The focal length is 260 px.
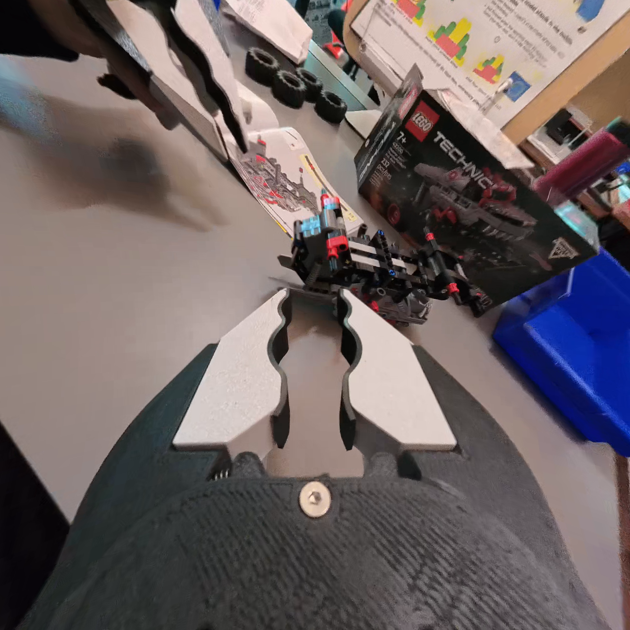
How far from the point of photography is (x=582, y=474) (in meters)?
0.320

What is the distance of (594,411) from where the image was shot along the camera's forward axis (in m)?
0.318

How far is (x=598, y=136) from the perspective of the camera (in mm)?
390

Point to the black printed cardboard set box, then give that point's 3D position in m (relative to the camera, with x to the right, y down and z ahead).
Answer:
(477, 204), at (0.198, -0.134, 0.321)

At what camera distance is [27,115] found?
0.235m

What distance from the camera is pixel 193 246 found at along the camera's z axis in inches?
9.60

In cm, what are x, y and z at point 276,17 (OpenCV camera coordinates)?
(-7.0, -54.2, 48.1)

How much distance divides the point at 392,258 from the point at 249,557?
22.9 cm

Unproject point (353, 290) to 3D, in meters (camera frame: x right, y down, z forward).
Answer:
(0.034, -0.021, 0.229)

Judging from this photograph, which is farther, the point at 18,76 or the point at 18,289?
the point at 18,76

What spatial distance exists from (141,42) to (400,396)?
268mm

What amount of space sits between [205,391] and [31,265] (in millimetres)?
205

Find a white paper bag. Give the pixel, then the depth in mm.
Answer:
[272, 24], 470 mm

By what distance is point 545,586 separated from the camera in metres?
0.040

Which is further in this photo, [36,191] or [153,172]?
[153,172]

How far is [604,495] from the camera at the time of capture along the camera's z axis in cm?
32.0

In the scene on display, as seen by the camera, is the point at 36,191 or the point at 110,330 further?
the point at 36,191

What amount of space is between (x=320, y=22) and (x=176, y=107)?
292.7 cm

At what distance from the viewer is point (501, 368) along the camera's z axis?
35.2 cm
